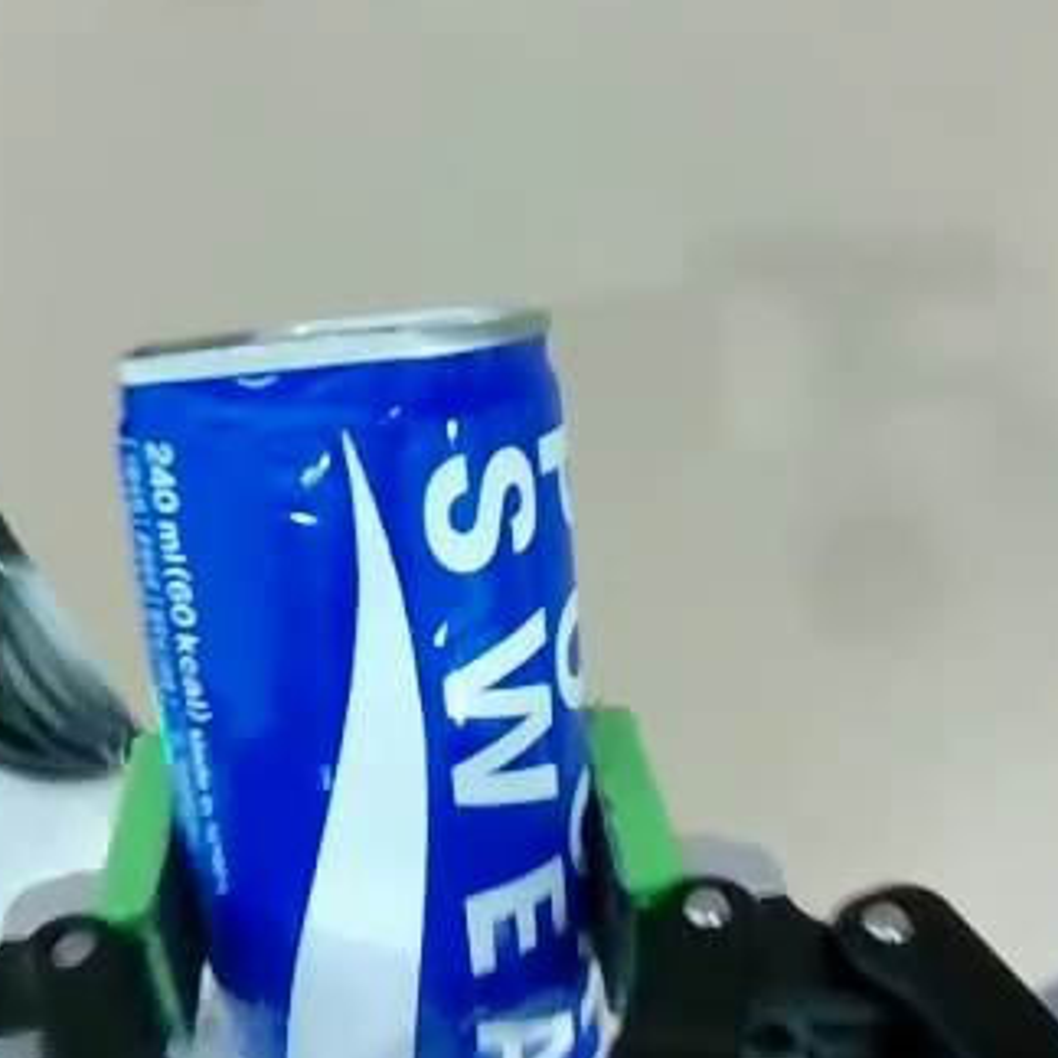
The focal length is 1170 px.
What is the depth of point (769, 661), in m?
0.357
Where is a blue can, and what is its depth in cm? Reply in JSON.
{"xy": [344, 488], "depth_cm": 11.0}
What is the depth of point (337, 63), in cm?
33.0
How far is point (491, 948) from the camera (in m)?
0.122
